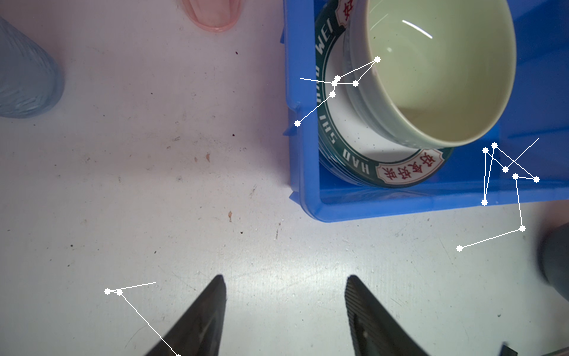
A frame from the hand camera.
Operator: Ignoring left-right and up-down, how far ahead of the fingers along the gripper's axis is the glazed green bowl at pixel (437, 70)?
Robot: approx. 168 mm
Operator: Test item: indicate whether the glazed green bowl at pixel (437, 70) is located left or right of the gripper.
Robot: right
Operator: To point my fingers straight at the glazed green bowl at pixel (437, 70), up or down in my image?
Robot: up
